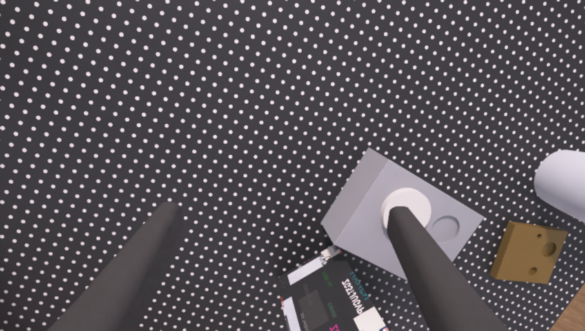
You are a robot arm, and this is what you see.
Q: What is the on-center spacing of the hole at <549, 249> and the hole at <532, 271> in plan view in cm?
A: about 3.2 centimeters
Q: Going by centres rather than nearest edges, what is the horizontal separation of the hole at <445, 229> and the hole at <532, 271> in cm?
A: about 17.2 centimeters
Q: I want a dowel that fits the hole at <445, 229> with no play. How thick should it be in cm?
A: about 3.1 centimeters
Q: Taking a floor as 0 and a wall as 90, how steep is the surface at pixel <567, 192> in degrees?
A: about 88 deg
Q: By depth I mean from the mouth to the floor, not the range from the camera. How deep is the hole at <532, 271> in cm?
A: about 0.4 centimeters
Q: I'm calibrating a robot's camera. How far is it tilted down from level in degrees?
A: about 72 deg
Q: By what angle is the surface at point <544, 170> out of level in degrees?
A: about 84 deg
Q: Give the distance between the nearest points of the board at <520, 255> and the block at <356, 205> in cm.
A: about 8.0 centimeters
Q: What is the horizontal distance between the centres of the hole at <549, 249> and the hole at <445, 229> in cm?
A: about 17.5 centimeters
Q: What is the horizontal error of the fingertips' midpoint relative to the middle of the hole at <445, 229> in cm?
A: about 21.1 centimeters
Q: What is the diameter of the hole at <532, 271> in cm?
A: about 1.1 centimeters
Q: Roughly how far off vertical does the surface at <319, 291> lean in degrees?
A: about 0 deg
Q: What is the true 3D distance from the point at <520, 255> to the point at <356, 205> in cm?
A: about 24.0 centimeters
